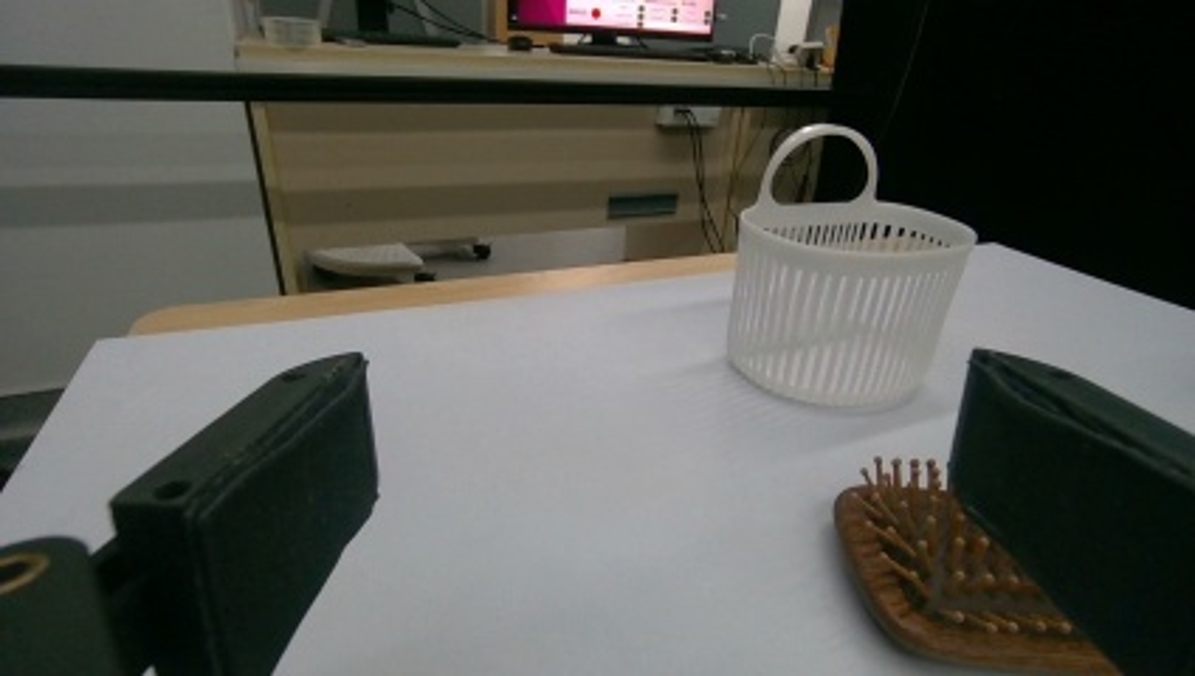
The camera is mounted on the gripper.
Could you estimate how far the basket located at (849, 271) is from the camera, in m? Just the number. 0.301
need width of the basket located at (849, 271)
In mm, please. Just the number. 119
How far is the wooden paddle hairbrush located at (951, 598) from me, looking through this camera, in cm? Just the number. 20.4
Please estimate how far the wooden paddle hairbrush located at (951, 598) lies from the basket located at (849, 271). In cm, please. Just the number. 15.5
